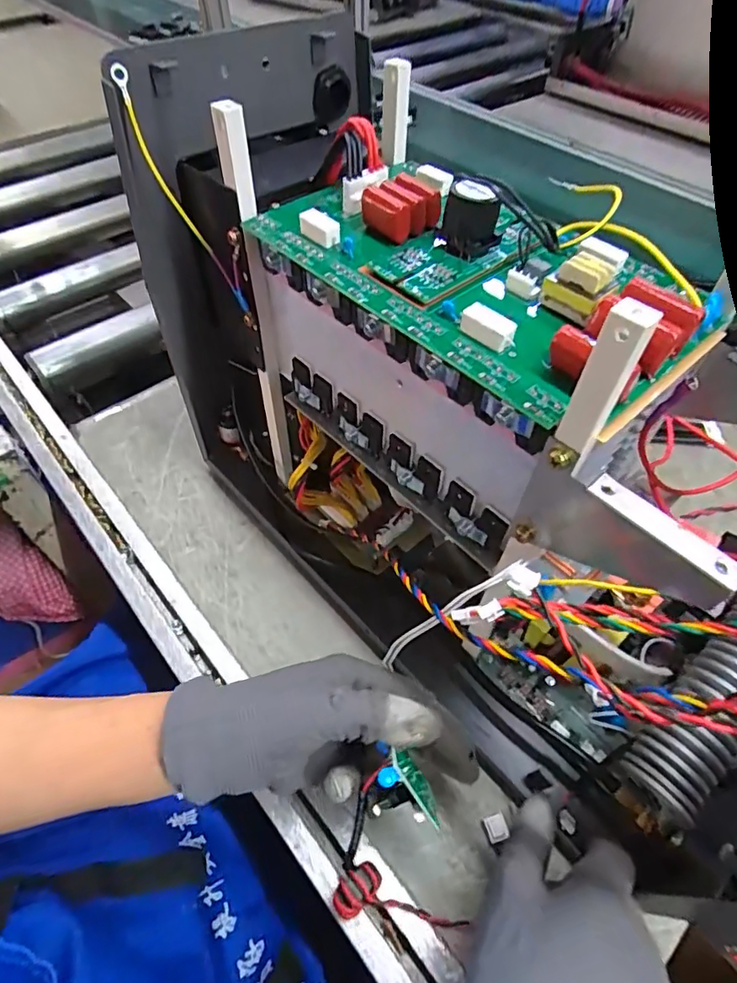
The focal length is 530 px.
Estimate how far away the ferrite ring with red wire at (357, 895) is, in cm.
30.2
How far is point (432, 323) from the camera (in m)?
0.228
